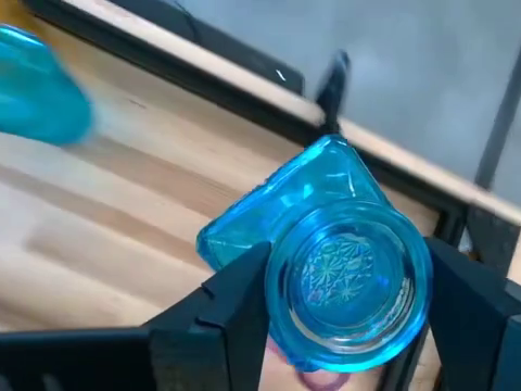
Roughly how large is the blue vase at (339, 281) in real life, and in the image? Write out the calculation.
Actual size ≈ 6.5 cm
Opposite edges: (263, 184), (395, 353)
Apparent size = √((395 − 263)² + (353 − 184)²) = 214 px
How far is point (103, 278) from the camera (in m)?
0.300
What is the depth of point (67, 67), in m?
0.314
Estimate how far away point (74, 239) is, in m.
0.299
